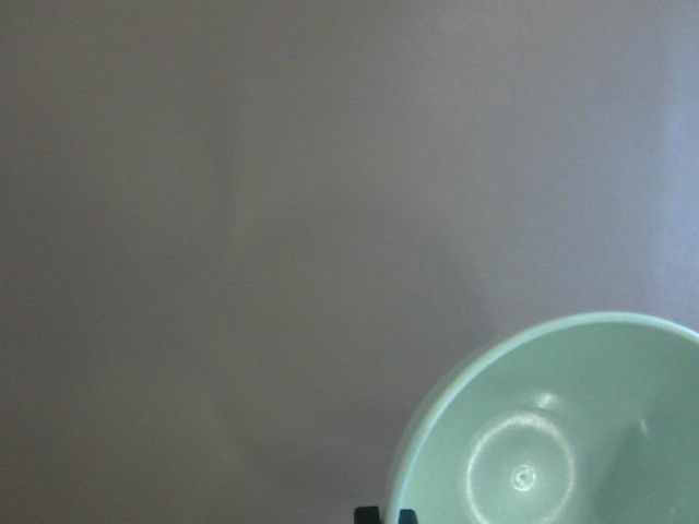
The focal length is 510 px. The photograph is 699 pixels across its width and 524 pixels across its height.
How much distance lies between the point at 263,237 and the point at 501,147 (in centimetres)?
13.5

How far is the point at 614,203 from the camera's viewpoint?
0.284 m

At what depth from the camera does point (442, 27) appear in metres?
0.267

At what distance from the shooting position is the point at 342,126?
25.0cm

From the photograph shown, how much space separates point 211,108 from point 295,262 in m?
0.081

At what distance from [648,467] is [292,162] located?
7.70 inches

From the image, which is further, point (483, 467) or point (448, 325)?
point (448, 325)

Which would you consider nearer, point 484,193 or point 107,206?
point 107,206

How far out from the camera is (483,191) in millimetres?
265

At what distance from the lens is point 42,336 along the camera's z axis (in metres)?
0.211

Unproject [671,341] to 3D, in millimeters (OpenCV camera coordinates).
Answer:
(113, 27, 179)

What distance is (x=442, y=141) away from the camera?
26.2 cm

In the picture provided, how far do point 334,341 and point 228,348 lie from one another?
0.160 feet

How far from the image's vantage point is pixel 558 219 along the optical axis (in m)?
0.275

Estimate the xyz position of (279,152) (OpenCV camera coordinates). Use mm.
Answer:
(-34, -54, 241)

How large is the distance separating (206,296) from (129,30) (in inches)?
4.94

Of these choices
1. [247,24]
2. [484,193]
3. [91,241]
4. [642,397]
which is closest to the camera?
[642,397]

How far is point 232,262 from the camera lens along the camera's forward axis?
0.762 ft

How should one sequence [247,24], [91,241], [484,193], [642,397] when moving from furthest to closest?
[484,193] > [247,24] > [91,241] > [642,397]

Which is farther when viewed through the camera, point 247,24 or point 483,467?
point 247,24

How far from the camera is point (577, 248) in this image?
0.276 m

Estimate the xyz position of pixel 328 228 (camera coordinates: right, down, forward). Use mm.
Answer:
(-10, -17, 244)

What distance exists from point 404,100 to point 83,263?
0.556 ft
